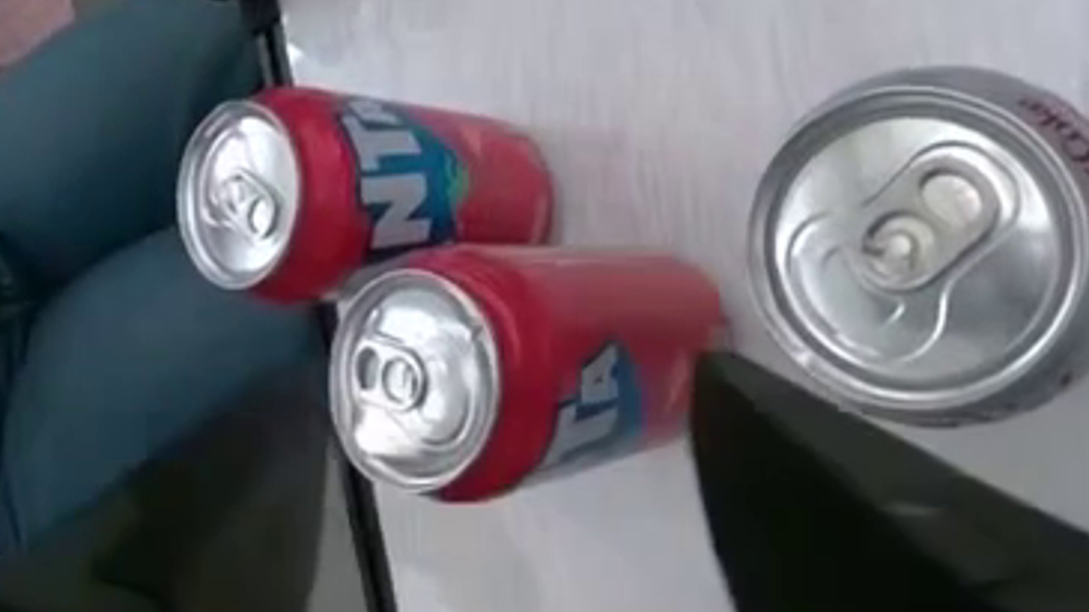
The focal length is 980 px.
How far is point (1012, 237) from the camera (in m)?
0.153
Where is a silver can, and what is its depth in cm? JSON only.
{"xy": [947, 201], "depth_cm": 15.9}
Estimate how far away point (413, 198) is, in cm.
28.5
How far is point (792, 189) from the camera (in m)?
0.176
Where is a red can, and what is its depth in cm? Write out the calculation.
Location: (514, 350)
Edge pixels: (522, 481), (530, 248)
Apparent size = √((530 − 522)² + (481 − 248)²) = 233 px
Actual size ≈ 5.6 cm
Depth = focal length × actual size / apparent size = 980 × 5.6 / 233 = 23.6 cm
